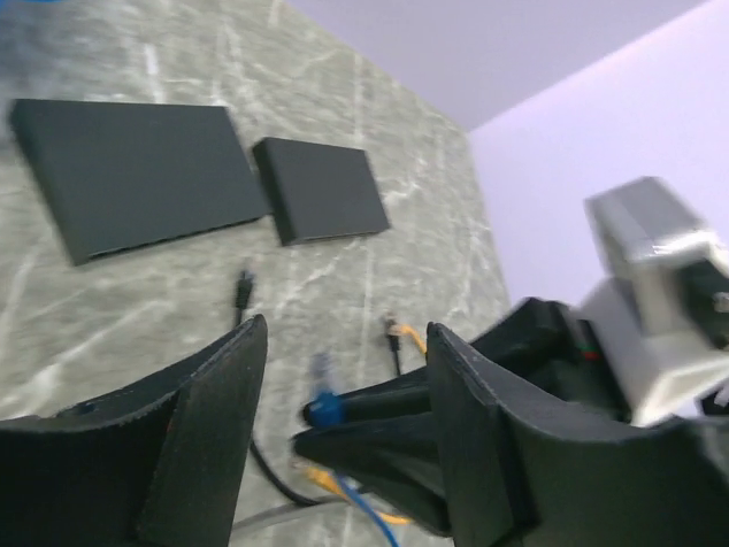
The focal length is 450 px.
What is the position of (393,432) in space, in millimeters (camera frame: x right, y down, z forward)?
(12, 64, 180)

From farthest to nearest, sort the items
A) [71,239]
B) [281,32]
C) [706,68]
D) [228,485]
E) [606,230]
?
[706,68], [281,32], [71,239], [606,230], [228,485]

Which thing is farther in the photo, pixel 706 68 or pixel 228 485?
pixel 706 68

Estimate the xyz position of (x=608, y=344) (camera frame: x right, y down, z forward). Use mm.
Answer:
(92, 27, 168)

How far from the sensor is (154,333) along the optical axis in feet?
0.997

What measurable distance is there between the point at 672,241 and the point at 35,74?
1.216 feet

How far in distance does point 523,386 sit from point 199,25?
0.463m

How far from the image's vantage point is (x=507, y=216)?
85.3cm

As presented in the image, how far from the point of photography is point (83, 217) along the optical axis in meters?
0.267

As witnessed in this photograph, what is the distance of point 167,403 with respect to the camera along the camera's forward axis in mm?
78

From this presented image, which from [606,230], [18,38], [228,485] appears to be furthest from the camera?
[18,38]

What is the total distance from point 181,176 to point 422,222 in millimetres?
385

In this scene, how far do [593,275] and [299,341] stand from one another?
0.559 m

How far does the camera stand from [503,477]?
0.066 metres

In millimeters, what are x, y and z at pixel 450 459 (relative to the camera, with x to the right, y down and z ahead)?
(20, 44, 105)

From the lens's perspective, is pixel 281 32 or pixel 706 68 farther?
pixel 706 68

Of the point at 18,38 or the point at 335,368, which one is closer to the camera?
the point at 18,38

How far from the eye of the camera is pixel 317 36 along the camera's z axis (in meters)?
0.585

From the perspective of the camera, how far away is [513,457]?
6.2 cm

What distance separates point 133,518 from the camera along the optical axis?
0.067m

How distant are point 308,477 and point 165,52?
379mm

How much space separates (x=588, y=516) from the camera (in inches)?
1.90

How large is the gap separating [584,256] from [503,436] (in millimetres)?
775
